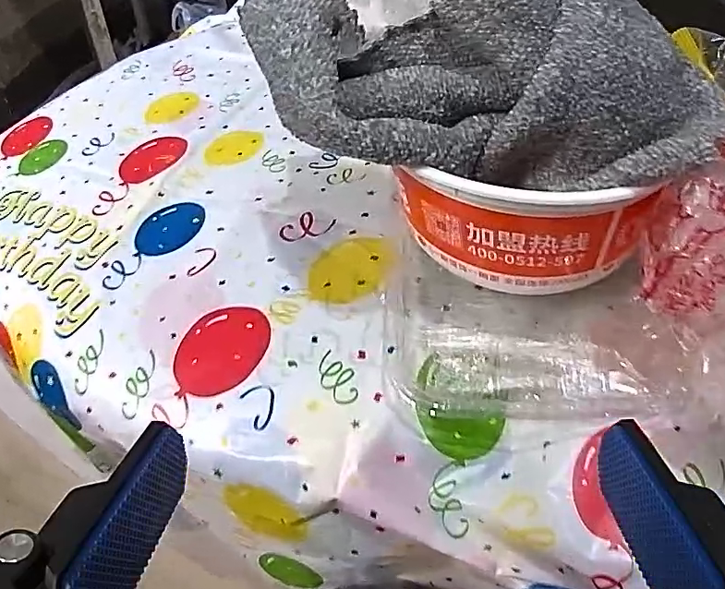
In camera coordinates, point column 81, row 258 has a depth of 11.6 inches.
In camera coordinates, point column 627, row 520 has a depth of 3.8 inches.
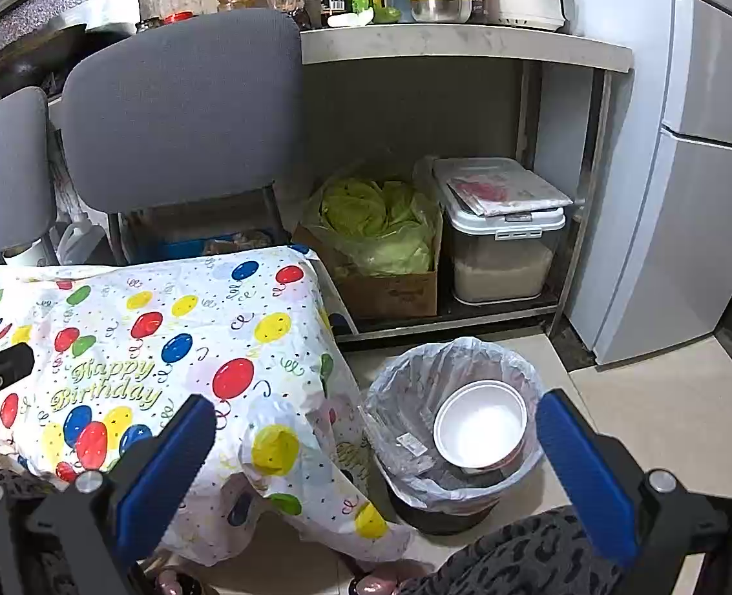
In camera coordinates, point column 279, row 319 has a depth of 16.2 inches.
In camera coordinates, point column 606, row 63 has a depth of 20.8 inches.
